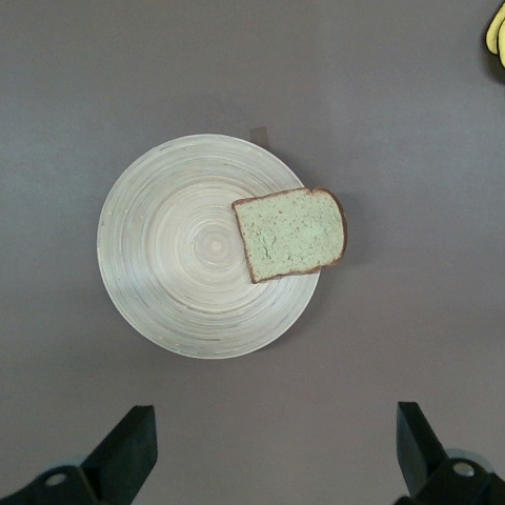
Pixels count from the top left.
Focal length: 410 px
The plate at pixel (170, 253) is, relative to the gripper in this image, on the left.
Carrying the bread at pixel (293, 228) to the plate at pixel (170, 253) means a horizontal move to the left in the frame.
